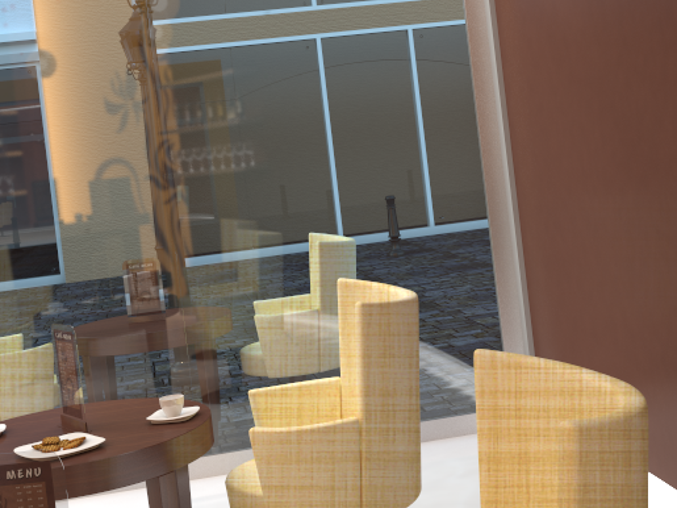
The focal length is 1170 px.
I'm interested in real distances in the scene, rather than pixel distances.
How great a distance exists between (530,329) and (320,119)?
146 centimetres

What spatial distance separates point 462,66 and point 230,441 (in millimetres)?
2130

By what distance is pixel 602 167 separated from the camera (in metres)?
4.57

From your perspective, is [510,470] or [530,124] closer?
[510,470]

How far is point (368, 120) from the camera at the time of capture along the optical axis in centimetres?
564

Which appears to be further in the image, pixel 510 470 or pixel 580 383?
pixel 510 470

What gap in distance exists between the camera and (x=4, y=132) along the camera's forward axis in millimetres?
5361

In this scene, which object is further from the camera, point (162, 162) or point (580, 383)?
point (162, 162)

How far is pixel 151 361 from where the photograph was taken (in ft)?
18.2

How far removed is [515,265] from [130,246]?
73.8 inches

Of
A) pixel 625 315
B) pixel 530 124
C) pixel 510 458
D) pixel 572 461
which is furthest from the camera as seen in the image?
pixel 530 124

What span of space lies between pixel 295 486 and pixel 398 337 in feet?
1.74

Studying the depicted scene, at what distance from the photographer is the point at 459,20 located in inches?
224

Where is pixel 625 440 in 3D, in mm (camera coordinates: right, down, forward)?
(453, 293, 1867)

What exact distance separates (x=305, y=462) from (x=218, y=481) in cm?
216

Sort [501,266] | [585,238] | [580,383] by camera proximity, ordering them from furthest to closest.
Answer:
[501,266]
[585,238]
[580,383]

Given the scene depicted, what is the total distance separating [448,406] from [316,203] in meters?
1.20

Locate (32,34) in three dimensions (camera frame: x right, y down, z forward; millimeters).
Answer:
(-1417, -1012, 5349)

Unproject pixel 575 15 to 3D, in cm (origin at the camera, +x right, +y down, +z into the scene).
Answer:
(95, -96, 462)

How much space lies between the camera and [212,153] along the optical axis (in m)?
5.53

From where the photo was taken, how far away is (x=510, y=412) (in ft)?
7.98

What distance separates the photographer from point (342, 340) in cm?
411

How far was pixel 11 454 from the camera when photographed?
206cm
